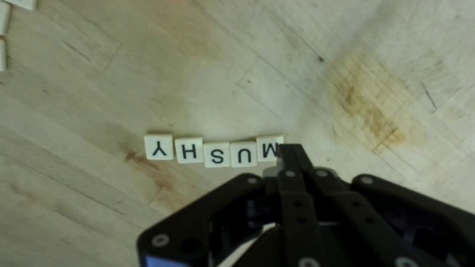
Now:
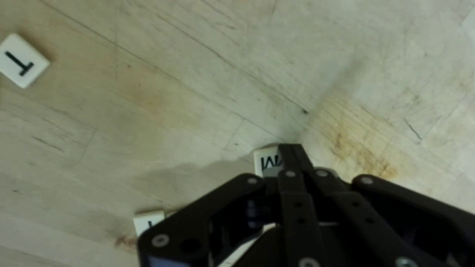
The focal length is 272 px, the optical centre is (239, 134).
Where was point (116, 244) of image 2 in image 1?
[126, 159]
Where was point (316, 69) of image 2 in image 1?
[339, 15]
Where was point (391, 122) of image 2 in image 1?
[408, 84]
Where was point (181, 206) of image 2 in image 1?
[189, 134]
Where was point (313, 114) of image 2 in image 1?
[328, 62]
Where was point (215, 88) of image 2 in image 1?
[236, 20]
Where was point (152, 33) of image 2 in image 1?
out of view
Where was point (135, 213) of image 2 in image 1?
[146, 132]
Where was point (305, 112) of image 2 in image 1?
[321, 60]
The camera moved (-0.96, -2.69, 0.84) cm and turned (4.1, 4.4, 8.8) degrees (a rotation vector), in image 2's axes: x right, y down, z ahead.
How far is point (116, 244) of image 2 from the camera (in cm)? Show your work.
In image 1: (126, 159)
Lens distortion: small
With the camera's turn undone = (126, 159) rotated by (-4.1, -4.4, -8.8) degrees = (106, 200)
Shift in y = 200 - 244 = -44 px
Pixels from centre = 200 - 134 = 66 px
Depth = (focal length · move down - pixels from centre · move ahead) / shift = (272 · (-2.69) - 66 · 0.84) / (-44) = (-731.68 - 55.44) / (-44) = -787.12 / (-44) = 17.9 cm
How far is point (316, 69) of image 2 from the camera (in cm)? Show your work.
In image 1: (339, 15)
Lens distortion: small
With the camera's turn undone = (339, 15) rotated by (-4.1, -4.4, -8.8) degrees = (297, 28)
Shift in y = 28 - 69 = -41 px
Pixels from centre = 28 - 134 = -106 px
Depth = (focal length · move down - pixels from centre · move ahead) / shift = (272 · (-2.69) - (-106) · 0.84) / (-41) = (-731.68 - (-89.04)) / (-41) = -642.64 / (-41) = 15.7 cm
